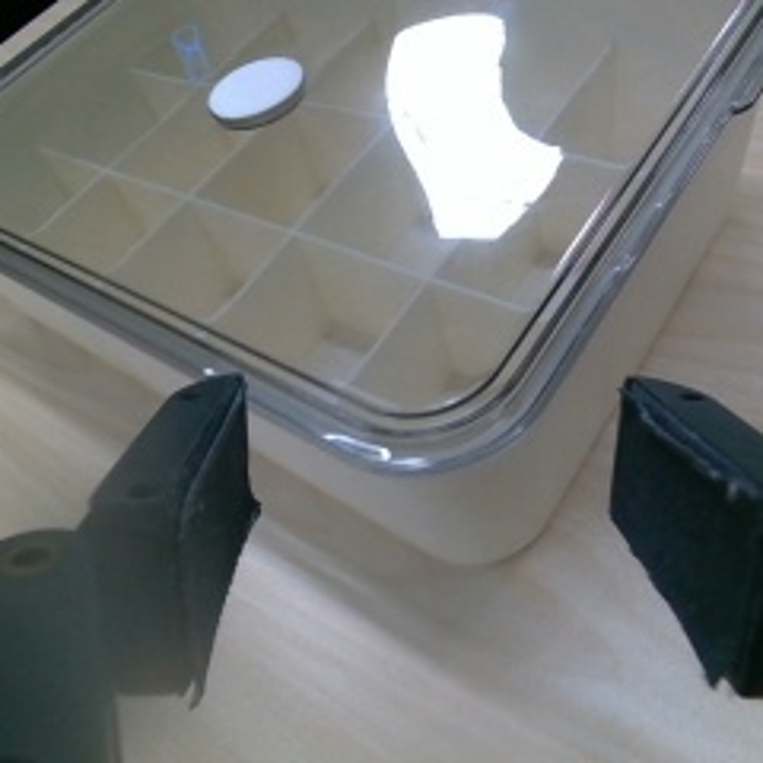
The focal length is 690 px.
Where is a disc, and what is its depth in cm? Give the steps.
Pixel: (255, 90)
Edges: (214, 114), (302, 70)
Size in the image = sqrt((302 - 214)^2 + (114 - 70)^2) = 98 px
Real size: about 3.4 cm
Depth = focal length * real size / size in the image = 690 * 3.4 / 98 = 23.9 cm
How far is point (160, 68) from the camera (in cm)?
35.6
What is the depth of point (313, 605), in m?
0.210
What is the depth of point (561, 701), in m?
0.177
